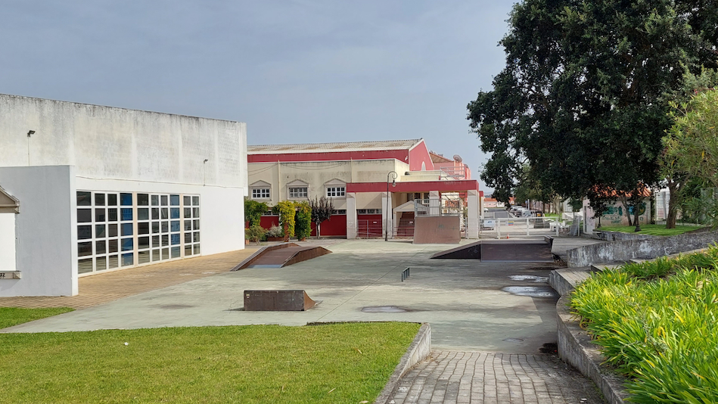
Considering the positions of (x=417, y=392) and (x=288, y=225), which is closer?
(x=417, y=392)

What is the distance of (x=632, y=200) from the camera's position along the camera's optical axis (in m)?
23.7

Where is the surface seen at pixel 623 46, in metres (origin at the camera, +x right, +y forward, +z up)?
(7.27, 18.62, 4.26)

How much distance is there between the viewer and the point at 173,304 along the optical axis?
14.0 meters

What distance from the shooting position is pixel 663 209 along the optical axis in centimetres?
4449

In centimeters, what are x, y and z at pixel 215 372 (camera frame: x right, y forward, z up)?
(-151, 692, -179)

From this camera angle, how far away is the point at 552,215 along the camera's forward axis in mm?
69292

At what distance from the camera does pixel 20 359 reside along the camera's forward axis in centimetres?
812

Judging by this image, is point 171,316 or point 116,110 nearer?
point 171,316

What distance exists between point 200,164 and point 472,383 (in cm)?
2307

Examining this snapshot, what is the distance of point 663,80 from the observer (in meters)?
18.9

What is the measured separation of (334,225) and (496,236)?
37.8 feet

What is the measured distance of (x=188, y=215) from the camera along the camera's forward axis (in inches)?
1063

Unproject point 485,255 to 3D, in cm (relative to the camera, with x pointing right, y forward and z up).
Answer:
(508, 2688, -216)

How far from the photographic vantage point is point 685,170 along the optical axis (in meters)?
13.3

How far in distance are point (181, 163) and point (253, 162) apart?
78.5ft

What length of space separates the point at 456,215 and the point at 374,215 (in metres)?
8.26

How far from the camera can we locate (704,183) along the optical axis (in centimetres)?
1320

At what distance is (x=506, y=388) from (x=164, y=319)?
24.5ft

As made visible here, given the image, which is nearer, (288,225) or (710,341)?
(710,341)

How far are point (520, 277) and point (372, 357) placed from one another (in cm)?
1239

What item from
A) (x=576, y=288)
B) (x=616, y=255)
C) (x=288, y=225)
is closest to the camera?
(x=576, y=288)

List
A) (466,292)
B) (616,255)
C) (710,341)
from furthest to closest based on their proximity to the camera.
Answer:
(616,255) > (466,292) > (710,341)
